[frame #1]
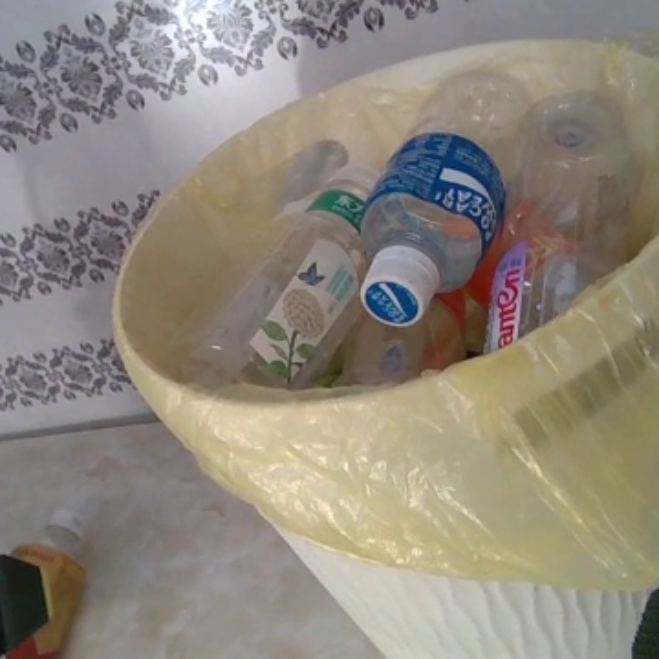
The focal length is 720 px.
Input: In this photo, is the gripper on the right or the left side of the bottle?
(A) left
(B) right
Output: (A) left
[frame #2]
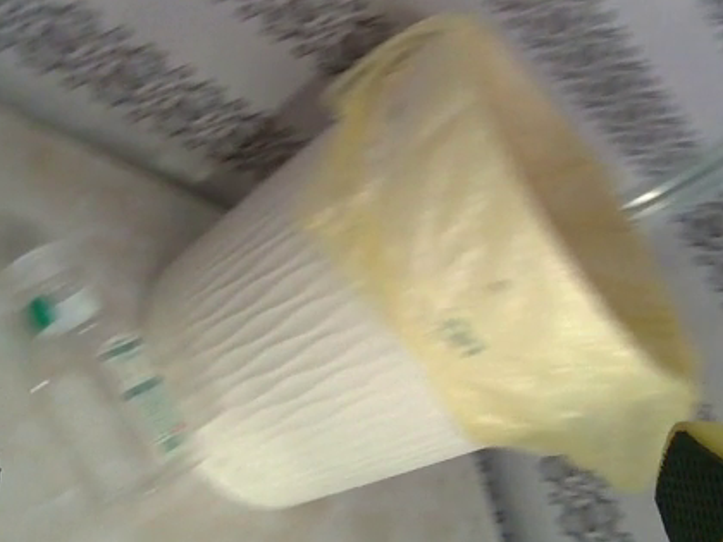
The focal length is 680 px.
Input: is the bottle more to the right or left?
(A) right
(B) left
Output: (B) left
